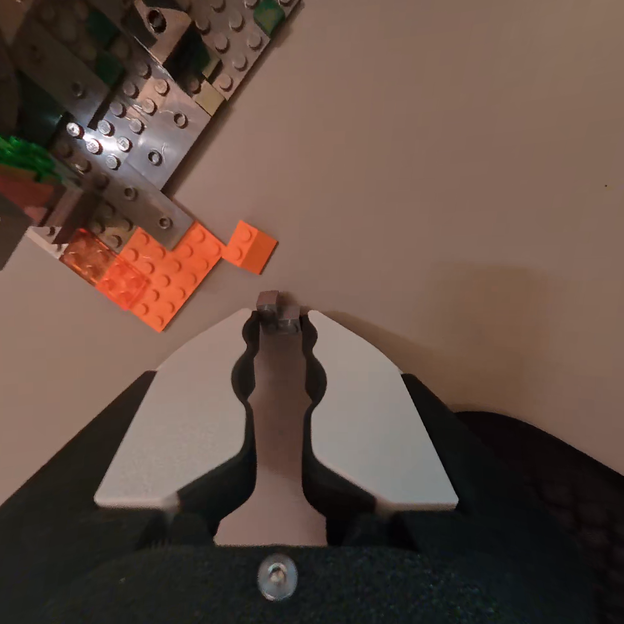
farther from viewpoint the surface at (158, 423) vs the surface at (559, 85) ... The surface at (559, 85).
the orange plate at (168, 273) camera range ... 14.1 centimetres.
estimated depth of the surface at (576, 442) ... 17.7 centimetres.
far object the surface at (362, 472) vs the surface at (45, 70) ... The surface at (45, 70).
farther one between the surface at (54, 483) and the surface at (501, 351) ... The surface at (501, 351).
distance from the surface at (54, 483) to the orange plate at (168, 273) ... 9.7 centimetres.
